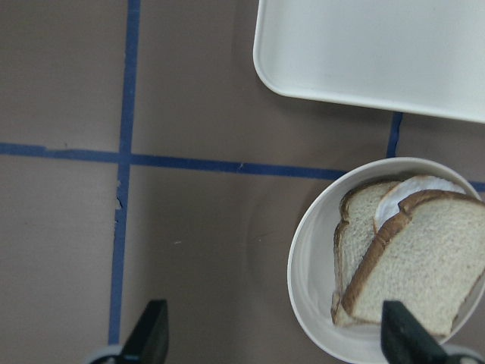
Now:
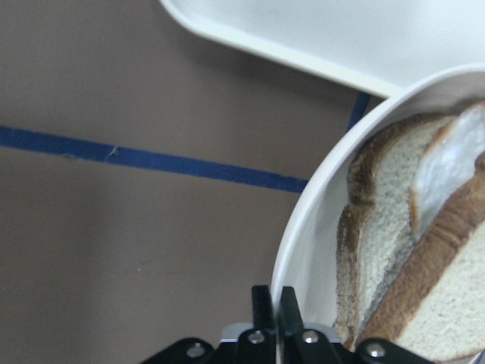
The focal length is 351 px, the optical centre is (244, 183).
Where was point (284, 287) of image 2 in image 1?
on the gripper
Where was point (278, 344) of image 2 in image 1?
on the gripper
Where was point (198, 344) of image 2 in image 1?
on the gripper
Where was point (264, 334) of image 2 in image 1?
on the gripper
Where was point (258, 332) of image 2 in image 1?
on the gripper
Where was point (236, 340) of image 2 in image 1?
on the gripper
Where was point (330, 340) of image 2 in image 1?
on the gripper
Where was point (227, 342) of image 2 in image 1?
on the gripper
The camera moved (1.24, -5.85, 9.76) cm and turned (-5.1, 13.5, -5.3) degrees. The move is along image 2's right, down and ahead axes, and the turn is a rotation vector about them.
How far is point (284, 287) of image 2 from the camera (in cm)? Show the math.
Same point in image 1: it moves with the camera, so can't triangulate
Depth by eye ~ 15.2 cm
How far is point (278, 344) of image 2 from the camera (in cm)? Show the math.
Same point in image 1: it moves with the camera, so can't triangulate
Depth by eye ~ 13.2 cm
